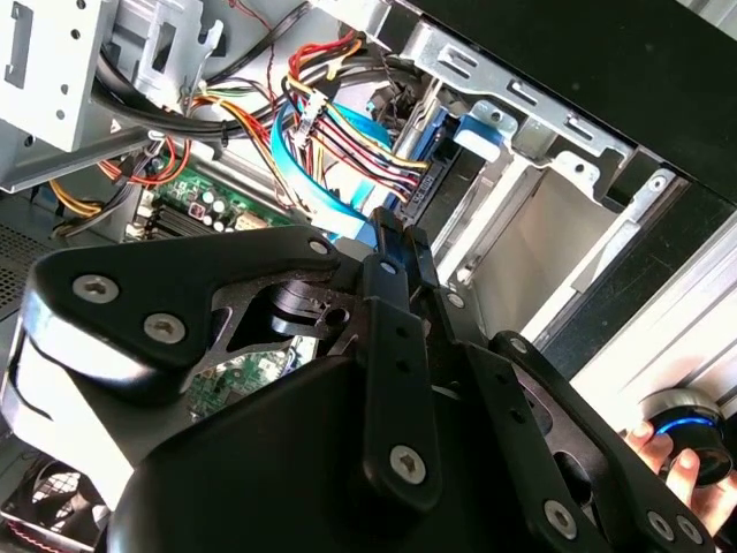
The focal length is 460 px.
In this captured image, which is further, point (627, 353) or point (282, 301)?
point (627, 353)

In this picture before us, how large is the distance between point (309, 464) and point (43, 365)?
44 millimetres

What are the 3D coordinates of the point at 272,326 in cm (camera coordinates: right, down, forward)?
(-2.3, 1.3, 11.0)

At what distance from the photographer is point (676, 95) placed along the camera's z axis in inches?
5.38

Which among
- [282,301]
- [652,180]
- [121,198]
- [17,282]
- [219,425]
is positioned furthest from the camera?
[121,198]

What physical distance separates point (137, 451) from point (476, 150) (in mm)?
140

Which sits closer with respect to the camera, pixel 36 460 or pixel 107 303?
pixel 107 303

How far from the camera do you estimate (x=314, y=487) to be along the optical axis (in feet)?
0.206

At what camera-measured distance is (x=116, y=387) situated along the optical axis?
67mm

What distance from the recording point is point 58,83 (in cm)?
16.6

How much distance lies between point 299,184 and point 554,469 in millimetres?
124

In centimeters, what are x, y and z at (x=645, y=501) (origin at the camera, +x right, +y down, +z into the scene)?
(5.3, 4.3, 8.5)

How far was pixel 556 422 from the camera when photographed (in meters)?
0.106

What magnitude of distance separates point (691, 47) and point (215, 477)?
163mm

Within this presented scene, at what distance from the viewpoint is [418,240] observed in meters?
0.150

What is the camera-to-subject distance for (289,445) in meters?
0.067

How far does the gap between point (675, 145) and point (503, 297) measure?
15.2cm

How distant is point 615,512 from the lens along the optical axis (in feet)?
0.278

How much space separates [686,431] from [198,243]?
42.8 cm

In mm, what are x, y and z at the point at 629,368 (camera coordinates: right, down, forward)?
(227, 81, 390)

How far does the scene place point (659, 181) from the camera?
154 millimetres

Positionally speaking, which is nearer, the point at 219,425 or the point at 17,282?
the point at 219,425

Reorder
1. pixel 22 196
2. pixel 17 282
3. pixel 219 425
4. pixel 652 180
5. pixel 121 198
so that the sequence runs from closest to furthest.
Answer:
1. pixel 219 425
2. pixel 652 180
3. pixel 17 282
4. pixel 121 198
5. pixel 22 196
